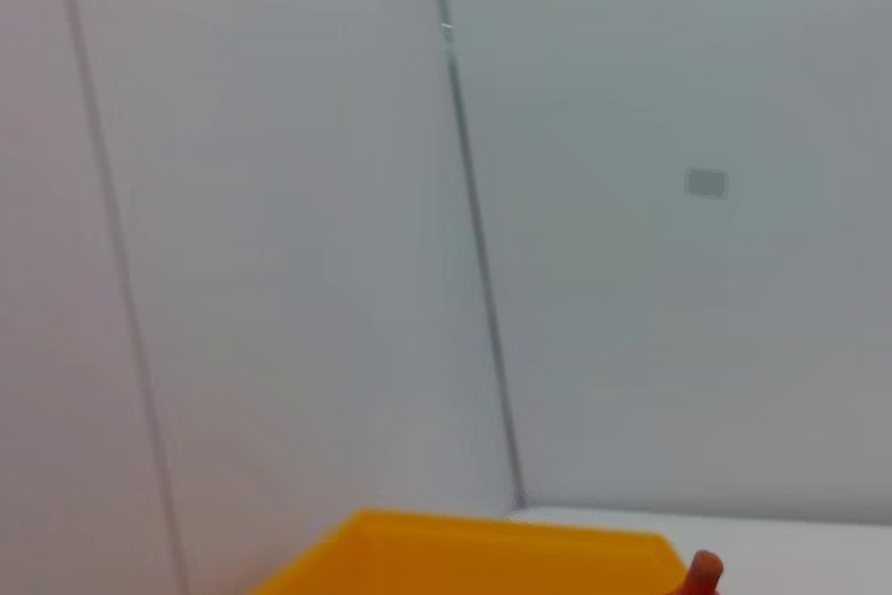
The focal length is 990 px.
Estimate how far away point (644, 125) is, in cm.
79.6
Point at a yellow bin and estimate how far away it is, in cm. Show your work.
Position in the image: (385, 553)
Edge pixels: (306, 552), (675, 552)
Apparent size = 675 - 306 = 369 px
True size ~ 19.3 cm
Depth = focal length * true size / apparent size = 990 * 19.3 / 369 = 51.8 cm
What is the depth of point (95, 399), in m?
0.481
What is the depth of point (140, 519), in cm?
49.9
